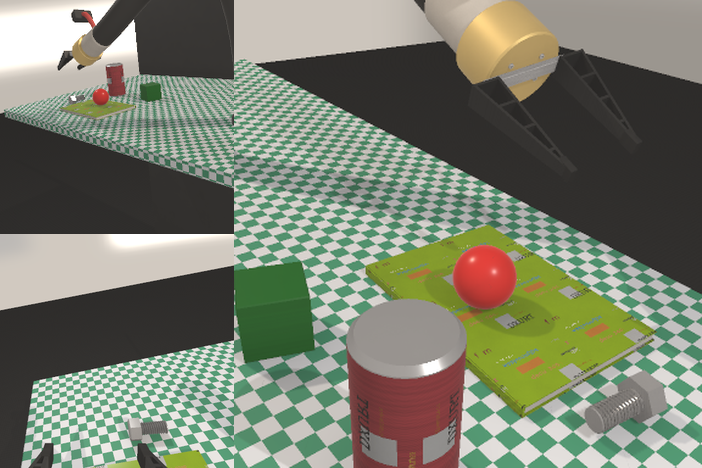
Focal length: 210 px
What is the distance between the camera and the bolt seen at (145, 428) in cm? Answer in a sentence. The bolt seen at (145, 428) sits about 32.9 centimetres away.
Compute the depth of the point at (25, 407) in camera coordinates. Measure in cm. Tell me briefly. 167.9 centimetres, roughly.
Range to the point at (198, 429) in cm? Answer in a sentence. Its depth is about 35.1 centimetres.
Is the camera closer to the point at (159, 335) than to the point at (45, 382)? No
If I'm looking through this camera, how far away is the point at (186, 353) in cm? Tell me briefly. Looks like 53.7 centimetres.
